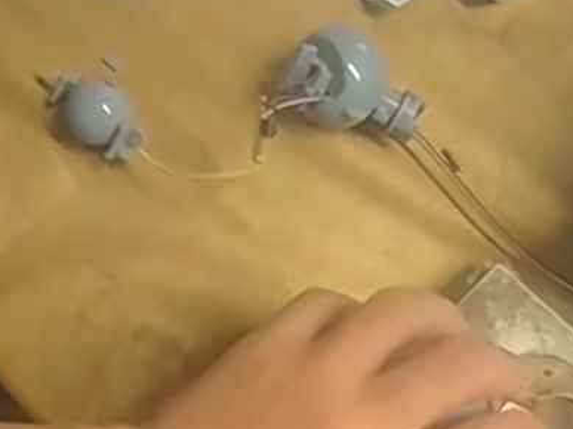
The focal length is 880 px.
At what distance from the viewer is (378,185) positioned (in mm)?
338

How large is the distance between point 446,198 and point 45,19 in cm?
17.2

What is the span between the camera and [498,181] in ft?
1.119

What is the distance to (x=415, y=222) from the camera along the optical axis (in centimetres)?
33.5

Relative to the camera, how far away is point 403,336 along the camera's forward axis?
0.244m

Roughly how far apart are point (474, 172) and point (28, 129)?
0.173 m

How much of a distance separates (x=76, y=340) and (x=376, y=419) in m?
0.137

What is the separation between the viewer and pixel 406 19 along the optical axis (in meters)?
0.355

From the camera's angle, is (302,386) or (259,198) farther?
(259,198)

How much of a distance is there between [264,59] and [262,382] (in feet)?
0.517

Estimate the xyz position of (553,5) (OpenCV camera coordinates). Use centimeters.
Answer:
(10.9, -8.6, 36.2)

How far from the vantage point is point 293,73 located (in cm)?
31.8

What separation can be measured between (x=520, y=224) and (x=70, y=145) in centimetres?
17.4

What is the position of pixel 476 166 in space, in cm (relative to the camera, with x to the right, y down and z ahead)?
(7.4, -1.9, 34.3)

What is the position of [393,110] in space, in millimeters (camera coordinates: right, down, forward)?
(39, -38, 323)

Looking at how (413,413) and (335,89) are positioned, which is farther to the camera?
(335,89)

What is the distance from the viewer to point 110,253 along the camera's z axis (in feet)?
1.066

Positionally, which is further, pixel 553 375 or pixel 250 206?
pixel 250 206

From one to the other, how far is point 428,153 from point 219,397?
0.482ft

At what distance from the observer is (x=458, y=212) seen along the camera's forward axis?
0.336 meters

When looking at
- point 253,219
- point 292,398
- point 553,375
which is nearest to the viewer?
point 292,398

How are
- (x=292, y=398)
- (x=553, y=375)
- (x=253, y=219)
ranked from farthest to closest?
(x=253, y=219) > (x=553, y=375) > (x=292, y=398)

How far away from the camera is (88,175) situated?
0.333 meters
